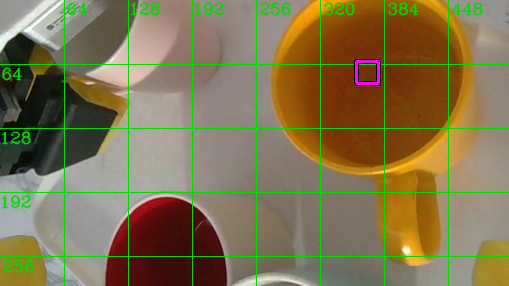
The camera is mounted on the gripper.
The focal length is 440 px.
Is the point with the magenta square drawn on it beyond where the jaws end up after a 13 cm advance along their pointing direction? yes
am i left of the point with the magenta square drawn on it yes
